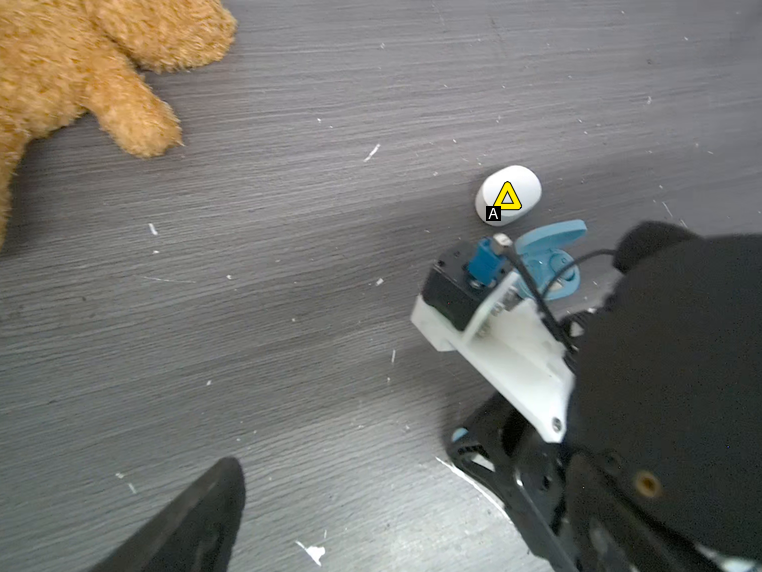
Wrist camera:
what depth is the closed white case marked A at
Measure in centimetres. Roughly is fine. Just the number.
29
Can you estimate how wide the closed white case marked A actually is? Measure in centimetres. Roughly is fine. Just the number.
4
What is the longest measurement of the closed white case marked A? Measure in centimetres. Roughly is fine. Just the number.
6
